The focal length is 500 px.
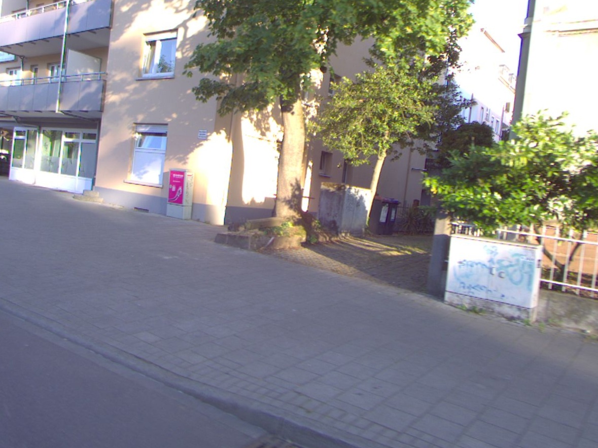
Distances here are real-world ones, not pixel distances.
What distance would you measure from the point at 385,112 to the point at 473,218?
581 centimetres

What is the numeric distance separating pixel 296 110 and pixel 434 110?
3.52 meters

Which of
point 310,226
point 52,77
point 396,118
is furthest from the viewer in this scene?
point 52,77

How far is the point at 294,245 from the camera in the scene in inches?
426

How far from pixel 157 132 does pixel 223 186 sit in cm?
302

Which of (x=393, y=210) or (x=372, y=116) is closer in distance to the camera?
(x=372, y=116)

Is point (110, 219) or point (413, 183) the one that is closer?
point (110, 219)

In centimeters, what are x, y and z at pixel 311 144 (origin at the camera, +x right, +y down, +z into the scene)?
(41, -268, 1732)

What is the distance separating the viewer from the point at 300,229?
11054mm

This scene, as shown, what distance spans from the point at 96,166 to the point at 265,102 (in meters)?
12.4

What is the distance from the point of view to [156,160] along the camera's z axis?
15.3 m

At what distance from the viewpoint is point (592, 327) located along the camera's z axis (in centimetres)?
637

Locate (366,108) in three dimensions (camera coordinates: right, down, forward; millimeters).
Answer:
(1680, -2780, 12488)

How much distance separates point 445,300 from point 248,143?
8.98 meters

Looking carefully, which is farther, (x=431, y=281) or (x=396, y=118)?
(x=396, y=118)

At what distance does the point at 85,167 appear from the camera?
2054 centimetres

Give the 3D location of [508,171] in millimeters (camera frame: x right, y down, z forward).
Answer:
(2906, -704, 7009)

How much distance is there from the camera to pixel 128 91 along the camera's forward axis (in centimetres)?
1596

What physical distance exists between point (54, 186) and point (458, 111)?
1750 centimetres

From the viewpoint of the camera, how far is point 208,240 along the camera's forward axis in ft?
34.4

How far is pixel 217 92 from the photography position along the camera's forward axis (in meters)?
11.0

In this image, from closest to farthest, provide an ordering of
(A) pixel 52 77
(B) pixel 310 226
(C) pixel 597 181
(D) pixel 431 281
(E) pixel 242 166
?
(C) pixel 597 181 < (D) pixel 431 281 < (B) pixel 310 226 < (E) pixel 242 166 < (A) pixel 52 77

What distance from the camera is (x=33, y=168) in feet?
74.4
